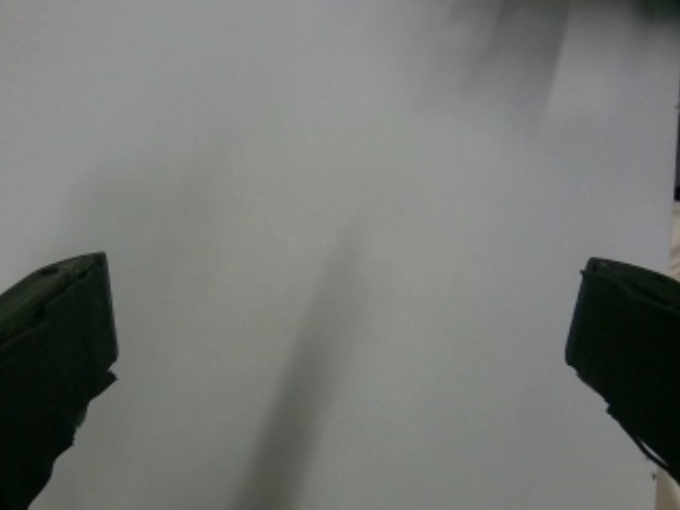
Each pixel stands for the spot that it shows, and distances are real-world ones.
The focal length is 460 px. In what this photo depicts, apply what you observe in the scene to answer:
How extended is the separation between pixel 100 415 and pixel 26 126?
0.135 m

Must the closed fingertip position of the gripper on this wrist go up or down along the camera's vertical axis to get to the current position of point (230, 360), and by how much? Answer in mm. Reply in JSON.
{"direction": "down", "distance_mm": 35}

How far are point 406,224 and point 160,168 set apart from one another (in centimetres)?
11.7

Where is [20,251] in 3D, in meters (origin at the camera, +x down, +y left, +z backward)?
(-0.001, 0.132, -0.178)

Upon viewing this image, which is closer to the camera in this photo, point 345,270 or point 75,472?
point 75,472

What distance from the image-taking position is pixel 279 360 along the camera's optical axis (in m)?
0.187

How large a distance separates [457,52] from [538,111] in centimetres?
5.5

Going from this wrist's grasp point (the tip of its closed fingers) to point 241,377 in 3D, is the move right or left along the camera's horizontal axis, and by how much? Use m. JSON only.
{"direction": "left", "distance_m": 0.039}

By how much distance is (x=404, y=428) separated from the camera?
189mm

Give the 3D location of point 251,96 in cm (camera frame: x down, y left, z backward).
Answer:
(-7.9, 4.5, -22.8)

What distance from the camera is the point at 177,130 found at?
0.213 metres

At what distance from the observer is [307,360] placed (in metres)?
0.189

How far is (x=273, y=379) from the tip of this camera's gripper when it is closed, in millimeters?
86

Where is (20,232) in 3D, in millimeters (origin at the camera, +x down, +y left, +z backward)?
(-9, 134, -181)

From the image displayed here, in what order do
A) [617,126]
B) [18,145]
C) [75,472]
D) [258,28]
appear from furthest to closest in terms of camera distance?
[617,126] > [258,28] > [18,145] > [75,472]

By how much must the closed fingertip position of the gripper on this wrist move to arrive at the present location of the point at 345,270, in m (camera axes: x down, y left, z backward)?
(0.000, -0.003, -0.092)

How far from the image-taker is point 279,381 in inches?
7.24

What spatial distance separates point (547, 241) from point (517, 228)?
16mm

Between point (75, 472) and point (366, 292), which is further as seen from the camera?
point (366, 292)

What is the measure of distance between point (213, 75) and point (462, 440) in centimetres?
20.4

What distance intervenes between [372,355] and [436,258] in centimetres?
5.6

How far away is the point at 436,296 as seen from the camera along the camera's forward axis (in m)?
0.212

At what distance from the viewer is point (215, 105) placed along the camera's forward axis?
22.2 centimetres

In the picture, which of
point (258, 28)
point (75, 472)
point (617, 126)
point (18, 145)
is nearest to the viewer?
point (75, 472)

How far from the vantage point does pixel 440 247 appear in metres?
0.220

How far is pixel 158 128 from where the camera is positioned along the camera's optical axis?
211 millimetres

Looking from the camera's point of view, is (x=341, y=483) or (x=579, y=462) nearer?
(x=341, y=483)
